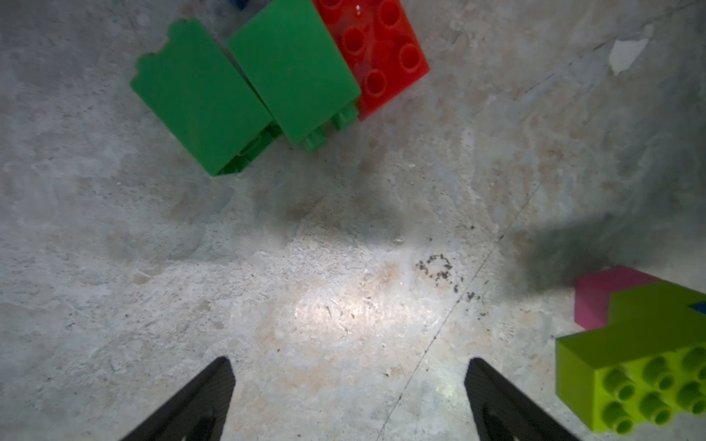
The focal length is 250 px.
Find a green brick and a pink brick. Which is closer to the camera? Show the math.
Green brick: pixel (187, 81), depth ≈ 8.6 cm
Pink brick: pixel (596, 285), depth ≈ 14.3 cm
Comparison: 8.6 < 14.3
Closer: green brick
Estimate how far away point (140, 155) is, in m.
0.118
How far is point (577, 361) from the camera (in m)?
0.108
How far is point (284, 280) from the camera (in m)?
0.138
